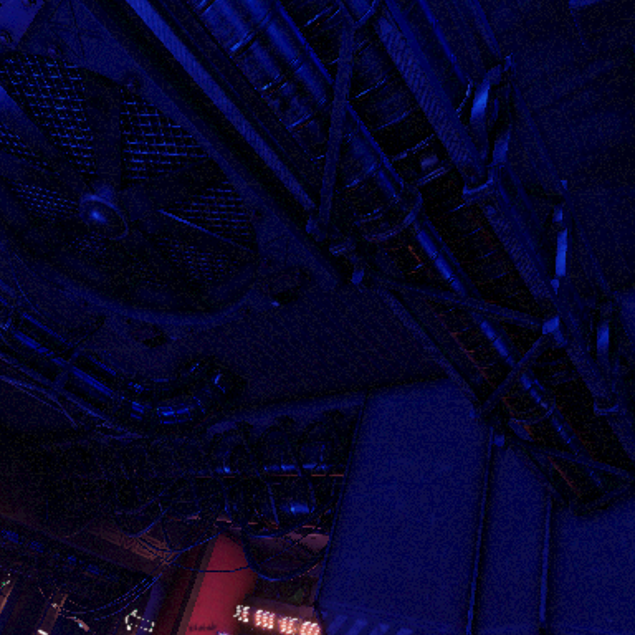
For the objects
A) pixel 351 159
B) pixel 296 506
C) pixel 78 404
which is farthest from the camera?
pixel 296 506

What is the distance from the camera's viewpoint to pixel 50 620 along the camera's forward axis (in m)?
29.9

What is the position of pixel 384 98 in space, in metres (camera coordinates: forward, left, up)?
(3.43, -0.37, 1.27)

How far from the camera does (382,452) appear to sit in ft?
33.8

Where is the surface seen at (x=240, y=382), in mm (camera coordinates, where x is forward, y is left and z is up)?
(12714, 1928, -1642)

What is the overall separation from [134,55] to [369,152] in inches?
129

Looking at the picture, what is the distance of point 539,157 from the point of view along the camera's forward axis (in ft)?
14.0

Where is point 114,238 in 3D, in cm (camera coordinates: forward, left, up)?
(771, 300, 112)

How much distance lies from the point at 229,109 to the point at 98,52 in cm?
306

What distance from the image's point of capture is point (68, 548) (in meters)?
25.3

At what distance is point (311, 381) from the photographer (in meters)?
12.0

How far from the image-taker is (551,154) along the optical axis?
6582 mm

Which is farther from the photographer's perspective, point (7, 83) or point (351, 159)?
point (7, 83)

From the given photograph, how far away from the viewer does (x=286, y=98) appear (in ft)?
9.95

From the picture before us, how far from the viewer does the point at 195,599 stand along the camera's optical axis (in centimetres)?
2524

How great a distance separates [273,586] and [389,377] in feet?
73.9

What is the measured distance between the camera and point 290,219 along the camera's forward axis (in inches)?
261

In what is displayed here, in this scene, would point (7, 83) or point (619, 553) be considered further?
point (7, 83)

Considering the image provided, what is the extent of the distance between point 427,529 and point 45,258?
8.02m

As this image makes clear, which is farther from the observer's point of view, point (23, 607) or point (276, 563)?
point (23, 607)

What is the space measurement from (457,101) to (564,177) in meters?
3.76

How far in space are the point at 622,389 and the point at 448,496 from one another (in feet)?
13.5

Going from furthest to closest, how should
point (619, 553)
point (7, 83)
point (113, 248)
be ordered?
point (113, 248), point (7, 83), point (619, 553)
